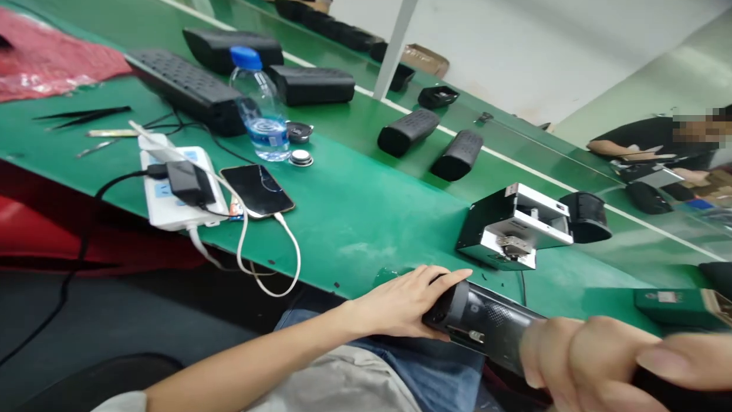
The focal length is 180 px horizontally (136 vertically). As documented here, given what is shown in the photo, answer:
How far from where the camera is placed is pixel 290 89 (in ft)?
1.73

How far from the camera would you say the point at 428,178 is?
52.8cm

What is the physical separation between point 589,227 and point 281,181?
800mm

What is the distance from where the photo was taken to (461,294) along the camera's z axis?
9.52 inches

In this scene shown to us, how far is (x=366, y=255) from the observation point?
0.34 metres

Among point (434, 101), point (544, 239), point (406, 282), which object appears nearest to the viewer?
point (406, 282)

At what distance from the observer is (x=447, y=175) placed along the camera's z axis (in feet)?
1.60

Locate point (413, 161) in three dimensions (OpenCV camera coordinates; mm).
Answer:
(149, -179, 550)

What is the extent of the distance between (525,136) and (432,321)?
1.38m

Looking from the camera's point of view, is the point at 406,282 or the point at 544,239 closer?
the point at 406,282

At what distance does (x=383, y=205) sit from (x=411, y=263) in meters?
0.17

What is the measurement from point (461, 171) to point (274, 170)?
452 mm

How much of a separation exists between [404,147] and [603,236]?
635 millimetres

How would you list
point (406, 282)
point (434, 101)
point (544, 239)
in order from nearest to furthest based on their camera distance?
point (406, 282), point (544, 239), point (434, 101)

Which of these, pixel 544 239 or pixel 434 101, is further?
pixel 434 101

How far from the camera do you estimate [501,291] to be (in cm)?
35.5

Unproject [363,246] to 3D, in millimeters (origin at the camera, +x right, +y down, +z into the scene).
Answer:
(-2, 102, 355)

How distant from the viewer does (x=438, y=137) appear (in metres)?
0.67

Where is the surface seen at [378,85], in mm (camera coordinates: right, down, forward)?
(49, -574, 665)

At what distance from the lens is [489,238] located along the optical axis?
0.33m

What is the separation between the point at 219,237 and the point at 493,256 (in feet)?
1.62

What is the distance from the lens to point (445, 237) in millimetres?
409
